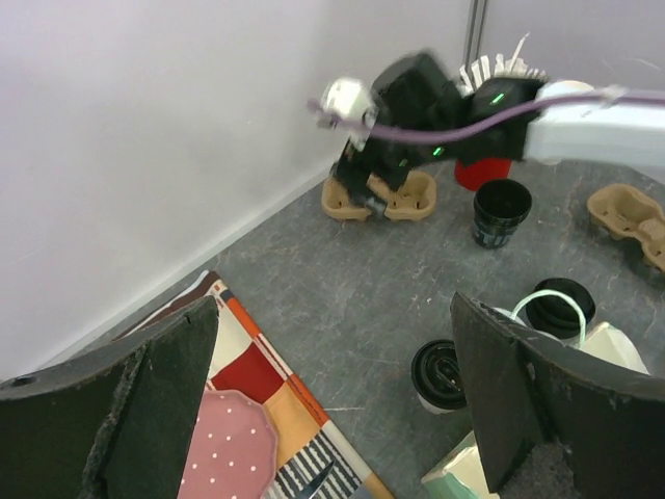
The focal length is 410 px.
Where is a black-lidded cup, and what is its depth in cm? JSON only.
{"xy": [502, 203], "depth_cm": 69.5}
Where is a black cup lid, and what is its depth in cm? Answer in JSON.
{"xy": [434, 369], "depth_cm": 51.6}
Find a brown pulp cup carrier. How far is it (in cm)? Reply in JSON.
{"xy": [619, 208], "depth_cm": 74.3}
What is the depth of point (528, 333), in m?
0.105
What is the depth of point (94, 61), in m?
0.510
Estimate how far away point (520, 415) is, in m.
0.094
